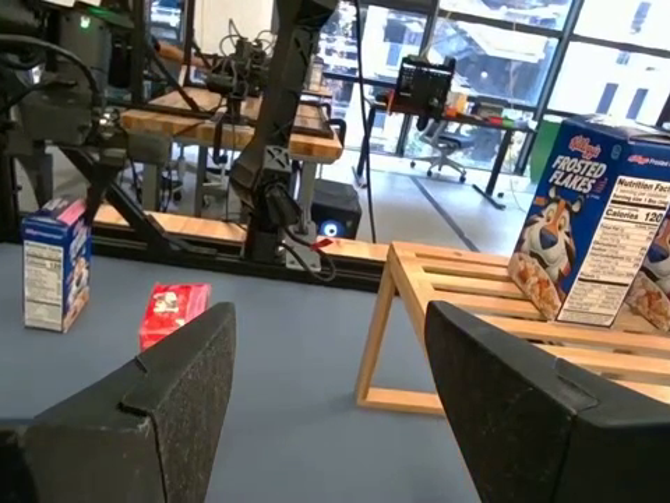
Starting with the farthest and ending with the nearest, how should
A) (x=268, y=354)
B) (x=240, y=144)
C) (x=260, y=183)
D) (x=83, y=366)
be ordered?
(x=240, y=144) → (x=260, y=183) → (x=268, y=354) → (x=83, y=366)

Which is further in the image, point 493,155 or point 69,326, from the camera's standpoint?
point 493,155

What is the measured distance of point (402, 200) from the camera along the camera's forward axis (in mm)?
3908

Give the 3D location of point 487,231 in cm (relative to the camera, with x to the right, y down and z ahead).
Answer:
(115.4, -15.5, 356.3)

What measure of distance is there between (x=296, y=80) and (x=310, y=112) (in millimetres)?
1612

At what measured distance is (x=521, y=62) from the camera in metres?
4.367

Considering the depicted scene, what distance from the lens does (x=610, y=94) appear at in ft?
14.654

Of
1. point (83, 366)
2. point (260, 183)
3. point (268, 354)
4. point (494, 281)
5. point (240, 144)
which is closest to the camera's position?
point (494, 281)

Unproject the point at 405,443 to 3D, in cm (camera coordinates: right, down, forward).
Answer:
(6.3, 17.3, 41.6)

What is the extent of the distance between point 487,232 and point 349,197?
167.3cm

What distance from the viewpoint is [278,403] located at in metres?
0.430

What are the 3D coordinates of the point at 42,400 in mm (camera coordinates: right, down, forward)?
(-251, 128, 371)

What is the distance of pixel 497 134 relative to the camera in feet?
15.209

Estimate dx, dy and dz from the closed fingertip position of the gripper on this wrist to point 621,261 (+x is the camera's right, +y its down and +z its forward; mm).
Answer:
(173, -12, 182)

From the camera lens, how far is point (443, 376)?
0.098m

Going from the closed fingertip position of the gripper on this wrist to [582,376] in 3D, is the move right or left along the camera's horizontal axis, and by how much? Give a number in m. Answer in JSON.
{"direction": "right", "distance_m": 0.036}

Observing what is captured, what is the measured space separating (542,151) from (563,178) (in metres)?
4.880

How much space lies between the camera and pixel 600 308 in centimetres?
30.5

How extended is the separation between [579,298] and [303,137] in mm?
1449

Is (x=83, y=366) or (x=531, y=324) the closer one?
(x=531, y=324)

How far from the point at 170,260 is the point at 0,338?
233 millimetres

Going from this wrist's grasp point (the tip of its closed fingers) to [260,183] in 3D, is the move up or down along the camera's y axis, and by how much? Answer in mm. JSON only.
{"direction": "up", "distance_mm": 105}

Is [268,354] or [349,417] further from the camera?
[268,354]

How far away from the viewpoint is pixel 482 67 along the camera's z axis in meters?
4.353

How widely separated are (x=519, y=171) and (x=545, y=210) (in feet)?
15.885

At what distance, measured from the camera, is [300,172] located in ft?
5.712

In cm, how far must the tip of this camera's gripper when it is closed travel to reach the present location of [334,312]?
49.1
